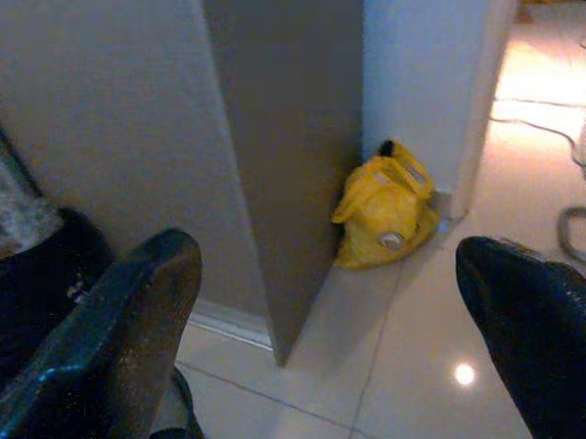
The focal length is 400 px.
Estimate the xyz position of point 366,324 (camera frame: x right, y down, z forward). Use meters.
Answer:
(0.167, 0.238, 0.899)

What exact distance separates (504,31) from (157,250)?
956 mm

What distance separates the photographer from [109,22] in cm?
51.7

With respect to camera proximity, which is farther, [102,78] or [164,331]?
[102,78]

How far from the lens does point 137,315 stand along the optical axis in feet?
0.219

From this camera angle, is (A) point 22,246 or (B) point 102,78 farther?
(A) point 22,246

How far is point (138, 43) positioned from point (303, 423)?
70.9 cm

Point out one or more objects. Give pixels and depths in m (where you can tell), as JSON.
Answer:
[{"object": "grey panel", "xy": [291, 128]}, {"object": "yellow bag", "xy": [384, 209], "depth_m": 0.903}]

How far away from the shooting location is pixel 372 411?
765 mm

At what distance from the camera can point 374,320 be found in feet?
2.960

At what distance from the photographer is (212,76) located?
0.495 meters

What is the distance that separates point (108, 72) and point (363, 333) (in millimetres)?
705

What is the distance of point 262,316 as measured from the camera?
2.850ft

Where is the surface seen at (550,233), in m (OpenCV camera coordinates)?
(0.681, 0.036, 1.029)

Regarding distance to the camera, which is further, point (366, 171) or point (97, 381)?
point (366, 171)

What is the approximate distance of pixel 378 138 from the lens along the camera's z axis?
1047 millimetres

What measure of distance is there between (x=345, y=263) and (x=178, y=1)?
726 millimetres

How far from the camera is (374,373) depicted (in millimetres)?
816
